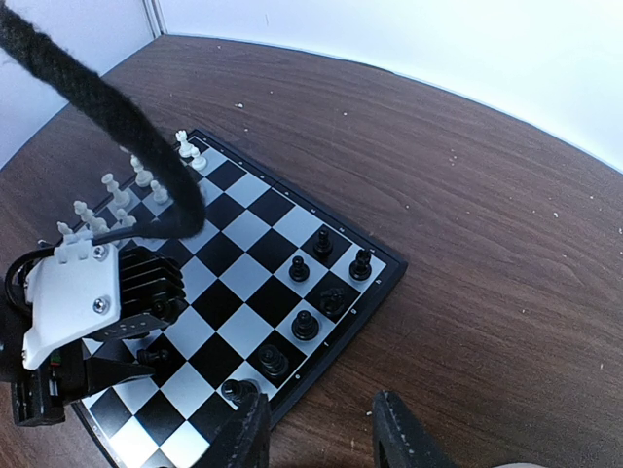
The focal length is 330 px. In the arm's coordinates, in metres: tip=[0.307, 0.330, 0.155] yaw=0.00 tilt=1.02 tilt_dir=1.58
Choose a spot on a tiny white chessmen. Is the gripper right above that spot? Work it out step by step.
Tiny white chessmen: at (122, 199)
Going straight down, the gripper lands at: (328, 423)
Error right in the picture ≈ -0.201 m
Error up in the picture ≈ 0.190 m
Picture right, in the arm's axes = (cos(yaw), sin(yaw)) = (cos(0.00), sin(0.00)) = (1.000, 0.000)
Picture up, in the arm's axes = (-sin(yaw), cos(yaw)) = (0.000, 1.000)
Move = error right × picture right + error up × picture up = -0.201 × (1.000, 0.000) + 0.190 × (0.000, 1.000) = (-0.201, 0.190) m
Goal = tip + move = (0.307, 0.330) + (-0.201, 0.190) = (0.106, 0.520) m
Distance to move = √((-0.201)² + 0.190²) = 0.277 m
Lined up (within 0.02 m)? 0.277 ≥ 0.02, so no
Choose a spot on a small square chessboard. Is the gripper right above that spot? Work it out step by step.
Small square chessboard: at (161, 419)
Going straight down, the gripper lands at: (328, 423)
Error right in the picture ≈ -0.119 m
Error up in the picture ≈ -0.006 m
Picture right, in the arm's axes = (cos(yaw), sin(yaw)) = (cos(0.00), sin(0.00)) = (1.000, 0.000)
Picture up, in the arm's axes = (-sin(yaw), cos(yaw)) = (0.000, 1.000)
Move = error right × picture right + error up × picture up = -0.119 × (1.000, 0.000) + (-0.006) × (0.000, 1.000) = (-0.119, -0.006) m
Goal = tip + move = (0.307, 0.330) + (-0.119, -0.006) = (0.188, 0.324) m
Distance to move = √((-0.119)² + (-0.006)²) = 0.119 m
Lined up (within 0.02 m)? 0.119 ≥ 0.02, so no
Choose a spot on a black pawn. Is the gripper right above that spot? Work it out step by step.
Black pawn: at (306, 326)
Going straight down, the gripper lands at: (328, 423)
Error right in the picture ≈ -0.013 m
Error up in the picture ≈ 0.066 m
Picture right, in the arm's axes = (cos(yaw), sin(yaw)) = (cos(0.00), sin(0.00)) = (1.000, 0.000)
Picture up, in the arm's axes = (-sin(yaw), cos(yaw)) = (0.000, 1.000)
Move = error right × picture right + error up × picture up = -0.013 × (1.000, 0.000) + 0.066 × (0.000, 1.000) = (-0.013, 0.066) m
Goal = tip + move = (0.307, 0.330) + (-0.013, 0.066) = (0.294, 0.396) m
Distance to move = √((-0.013)² + 0.066²) = 0.067 m
Lined up (within 0.02 m)? 0.067 ≥ 0.02, so no
